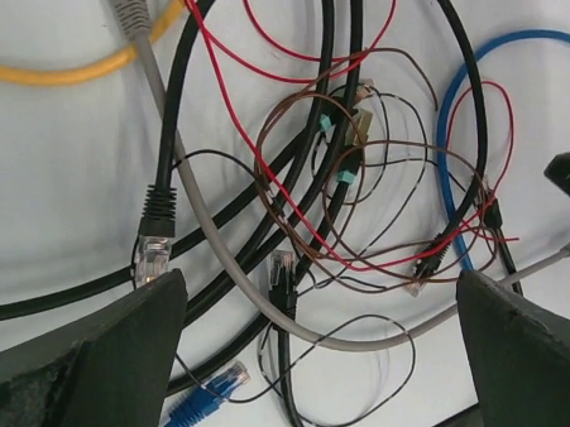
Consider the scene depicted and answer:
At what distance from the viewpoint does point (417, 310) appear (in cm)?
32.1

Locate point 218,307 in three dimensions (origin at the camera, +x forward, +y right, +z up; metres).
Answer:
(0.260, -0.034, -0.049)

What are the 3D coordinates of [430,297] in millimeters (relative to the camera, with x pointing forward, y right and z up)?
(325, 98, -57)

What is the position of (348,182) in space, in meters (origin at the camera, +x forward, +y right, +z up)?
(0.275, 0.036, 0.017)

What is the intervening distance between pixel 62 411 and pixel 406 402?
0.285 m

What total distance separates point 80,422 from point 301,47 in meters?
0.225

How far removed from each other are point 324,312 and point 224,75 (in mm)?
143

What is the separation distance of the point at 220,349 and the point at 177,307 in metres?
0.127

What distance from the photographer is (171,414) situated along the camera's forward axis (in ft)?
0.818

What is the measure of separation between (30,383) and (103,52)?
0.607ft

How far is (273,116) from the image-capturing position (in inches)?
10.07

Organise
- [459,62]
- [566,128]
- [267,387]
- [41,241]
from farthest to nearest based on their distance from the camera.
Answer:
[566,128] > [459,62] > [267,387] > [41,241]

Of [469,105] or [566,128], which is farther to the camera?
[566,128]

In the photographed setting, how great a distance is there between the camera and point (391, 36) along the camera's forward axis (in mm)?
294

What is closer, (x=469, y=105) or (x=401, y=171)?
(x=401, y=171)

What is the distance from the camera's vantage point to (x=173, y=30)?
0.784ft

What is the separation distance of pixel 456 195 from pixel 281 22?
0.532 ft

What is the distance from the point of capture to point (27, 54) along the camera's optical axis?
0.214 meters

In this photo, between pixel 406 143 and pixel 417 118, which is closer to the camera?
pixel 406 143

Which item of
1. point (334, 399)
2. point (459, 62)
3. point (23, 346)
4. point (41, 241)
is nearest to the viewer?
point (23, 346)

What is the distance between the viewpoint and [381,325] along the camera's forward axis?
1.010ft

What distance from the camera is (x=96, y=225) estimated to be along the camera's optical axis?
9.10 inches

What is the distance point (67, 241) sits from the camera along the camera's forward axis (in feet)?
0.742
